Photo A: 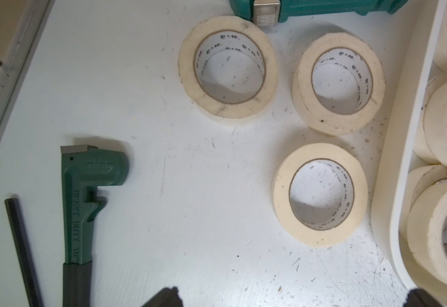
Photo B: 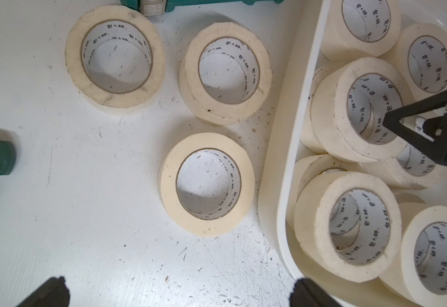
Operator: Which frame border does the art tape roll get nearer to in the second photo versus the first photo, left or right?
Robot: Left
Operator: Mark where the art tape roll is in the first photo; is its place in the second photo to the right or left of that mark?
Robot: Left
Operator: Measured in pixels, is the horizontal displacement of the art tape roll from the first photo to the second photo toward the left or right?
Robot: Left
